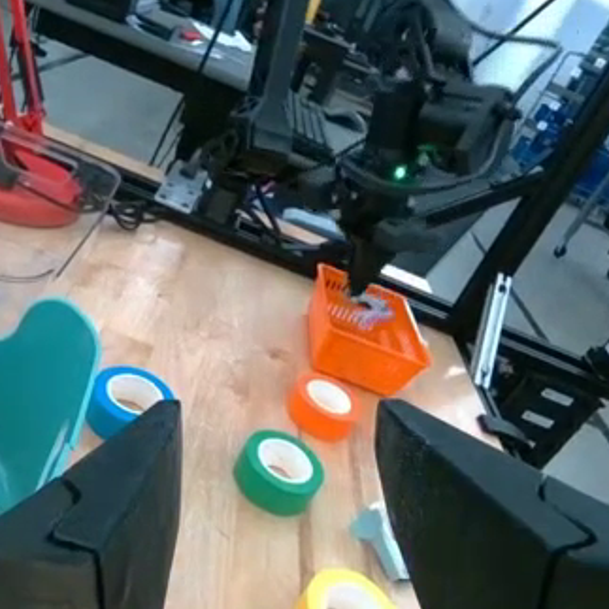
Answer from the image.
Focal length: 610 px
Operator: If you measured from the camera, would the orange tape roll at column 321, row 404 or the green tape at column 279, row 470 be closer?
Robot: green tape
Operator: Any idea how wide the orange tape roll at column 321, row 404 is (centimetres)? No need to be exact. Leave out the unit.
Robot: 6
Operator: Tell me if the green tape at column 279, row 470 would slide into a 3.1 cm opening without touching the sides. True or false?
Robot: false
